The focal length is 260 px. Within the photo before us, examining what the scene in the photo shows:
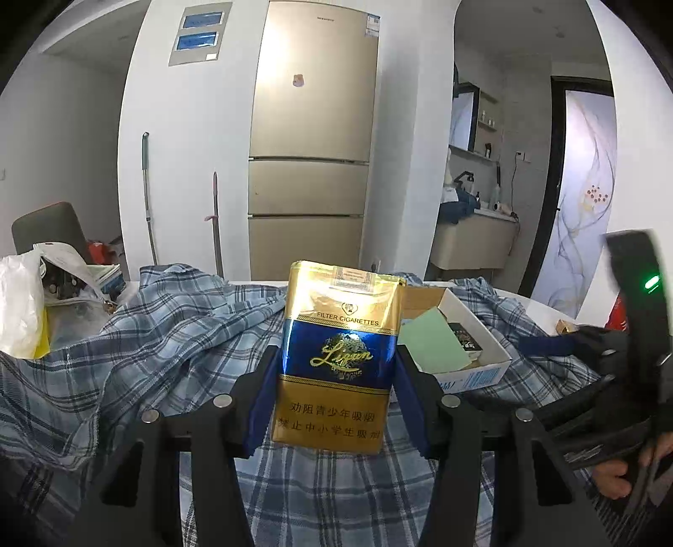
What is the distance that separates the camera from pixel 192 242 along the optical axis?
145.5 centimetres

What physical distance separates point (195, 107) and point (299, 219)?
3.312 feet

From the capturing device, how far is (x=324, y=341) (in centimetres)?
10.5

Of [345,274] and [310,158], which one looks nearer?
[345,274]

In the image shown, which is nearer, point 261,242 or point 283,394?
point 283,394

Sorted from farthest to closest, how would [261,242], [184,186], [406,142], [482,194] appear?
1. [482,194]
2. [184,186]
3. [406,142]
4. [261,242]

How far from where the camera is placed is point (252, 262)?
1.125 metres

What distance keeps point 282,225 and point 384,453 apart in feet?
3.362

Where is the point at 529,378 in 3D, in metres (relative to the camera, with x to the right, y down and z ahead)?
(0.263, 0.128, 0.262)

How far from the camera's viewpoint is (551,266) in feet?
4.869

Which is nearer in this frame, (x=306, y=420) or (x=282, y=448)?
(x=306, y=420)

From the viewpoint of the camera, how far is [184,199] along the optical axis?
1.322 m

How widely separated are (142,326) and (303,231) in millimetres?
922

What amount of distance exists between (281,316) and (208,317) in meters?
0.104

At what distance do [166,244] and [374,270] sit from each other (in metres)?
1.389

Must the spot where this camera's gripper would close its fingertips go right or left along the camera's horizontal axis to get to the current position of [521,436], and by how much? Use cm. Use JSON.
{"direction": "right", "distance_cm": 5.3}

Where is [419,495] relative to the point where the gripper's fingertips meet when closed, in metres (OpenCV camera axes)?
(0.065, 0.130, 0.013)

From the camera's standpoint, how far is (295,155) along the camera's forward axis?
3.180ft

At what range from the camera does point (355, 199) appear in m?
1.129

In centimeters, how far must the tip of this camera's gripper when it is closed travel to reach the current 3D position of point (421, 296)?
30.0

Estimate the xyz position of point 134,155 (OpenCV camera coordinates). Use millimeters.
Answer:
(-1247, -790, 1081)

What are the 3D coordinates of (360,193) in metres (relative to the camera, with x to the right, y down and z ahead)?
(0.107, -0.408, 1.123)

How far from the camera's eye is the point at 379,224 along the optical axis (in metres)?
1.582

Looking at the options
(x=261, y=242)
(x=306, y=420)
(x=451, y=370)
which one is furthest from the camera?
(x=261, y=242)

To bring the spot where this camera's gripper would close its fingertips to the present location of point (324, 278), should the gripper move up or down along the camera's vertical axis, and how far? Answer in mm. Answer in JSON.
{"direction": "up", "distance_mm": 37}

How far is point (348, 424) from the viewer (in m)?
0.099

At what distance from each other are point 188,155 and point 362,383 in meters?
1.633
